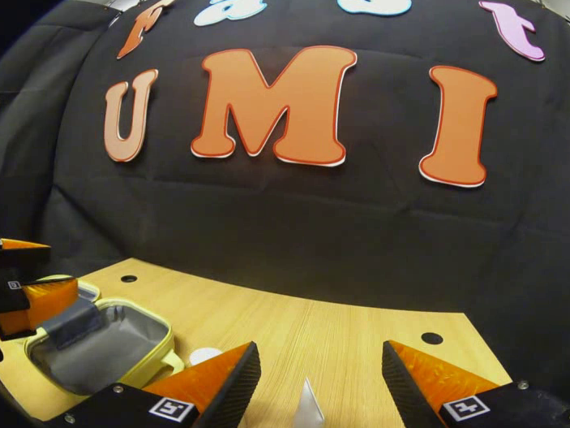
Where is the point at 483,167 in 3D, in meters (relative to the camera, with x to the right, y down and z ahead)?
(0.413, -0.122, 0.428)

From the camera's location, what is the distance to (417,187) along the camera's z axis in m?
0.479

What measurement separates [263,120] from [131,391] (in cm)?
54.1

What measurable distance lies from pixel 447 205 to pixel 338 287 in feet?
1.087

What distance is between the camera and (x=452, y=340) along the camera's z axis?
0.419m

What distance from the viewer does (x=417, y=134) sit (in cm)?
45.4

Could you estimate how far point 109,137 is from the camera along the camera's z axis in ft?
2.138

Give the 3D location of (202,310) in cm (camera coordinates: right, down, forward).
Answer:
(-19.9, 24.8, 54.8)

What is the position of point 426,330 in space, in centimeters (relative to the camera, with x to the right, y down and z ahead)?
(31.2, 29.6, 46.7)

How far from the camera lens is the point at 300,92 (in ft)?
1.591

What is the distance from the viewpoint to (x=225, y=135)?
0.548 metres

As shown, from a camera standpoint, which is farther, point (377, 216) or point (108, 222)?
point (108, 222)

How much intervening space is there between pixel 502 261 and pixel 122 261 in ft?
3.689

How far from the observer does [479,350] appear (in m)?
0.365

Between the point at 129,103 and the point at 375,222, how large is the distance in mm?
773

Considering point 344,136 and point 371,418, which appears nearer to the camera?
point 371,418

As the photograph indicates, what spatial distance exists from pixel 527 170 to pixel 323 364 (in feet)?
2.108

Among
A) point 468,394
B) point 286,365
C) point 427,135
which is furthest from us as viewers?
point 427,135

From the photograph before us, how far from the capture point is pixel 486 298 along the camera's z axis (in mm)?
487

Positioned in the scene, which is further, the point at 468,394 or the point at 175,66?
the point at 175,66

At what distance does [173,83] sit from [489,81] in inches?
30.16

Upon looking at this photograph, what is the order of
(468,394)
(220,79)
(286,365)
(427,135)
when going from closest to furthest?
(468,394)
(286,365)
(427,135)
(220,79)

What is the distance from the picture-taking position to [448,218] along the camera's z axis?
0.476 metres
